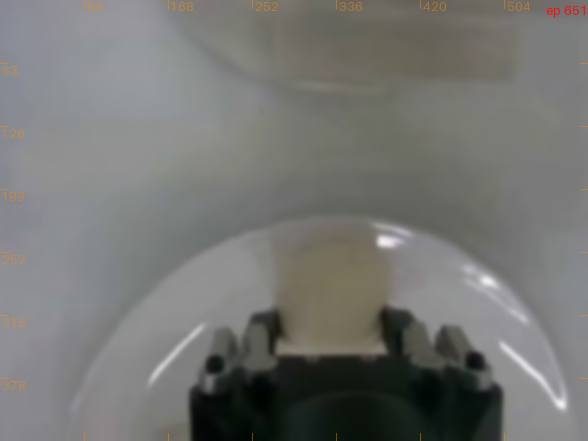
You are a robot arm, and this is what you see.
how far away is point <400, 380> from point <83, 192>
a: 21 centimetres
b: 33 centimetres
a
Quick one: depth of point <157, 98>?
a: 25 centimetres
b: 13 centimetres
a
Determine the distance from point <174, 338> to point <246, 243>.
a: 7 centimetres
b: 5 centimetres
a
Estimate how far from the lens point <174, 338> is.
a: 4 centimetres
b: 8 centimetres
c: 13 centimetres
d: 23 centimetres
d
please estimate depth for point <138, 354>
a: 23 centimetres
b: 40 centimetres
a
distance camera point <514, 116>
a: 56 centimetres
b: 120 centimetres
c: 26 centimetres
c
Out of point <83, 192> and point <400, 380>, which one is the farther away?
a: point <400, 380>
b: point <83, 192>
b
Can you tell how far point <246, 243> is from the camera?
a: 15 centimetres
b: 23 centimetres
b
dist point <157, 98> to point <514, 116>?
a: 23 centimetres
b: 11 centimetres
a
